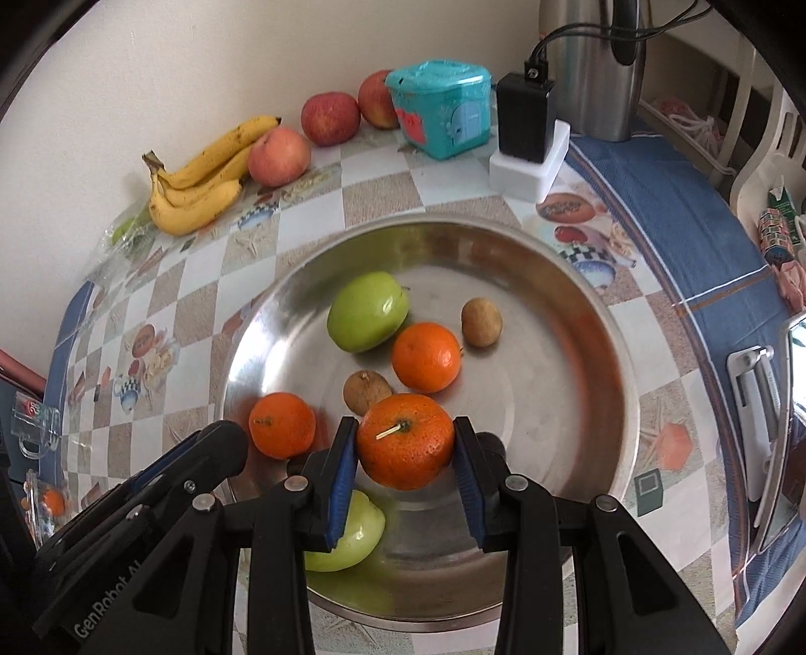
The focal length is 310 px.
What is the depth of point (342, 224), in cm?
23.7
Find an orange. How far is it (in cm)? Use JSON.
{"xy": [404, 460], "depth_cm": 10.1}
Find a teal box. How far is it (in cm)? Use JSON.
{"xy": [441, 99], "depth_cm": 18.9}
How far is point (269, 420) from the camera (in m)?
0.151
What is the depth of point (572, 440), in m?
0.139
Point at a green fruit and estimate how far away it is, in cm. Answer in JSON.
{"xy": [371, 308], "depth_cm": 16.3}
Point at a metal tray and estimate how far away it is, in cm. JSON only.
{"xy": [555, 387], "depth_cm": 15.3}
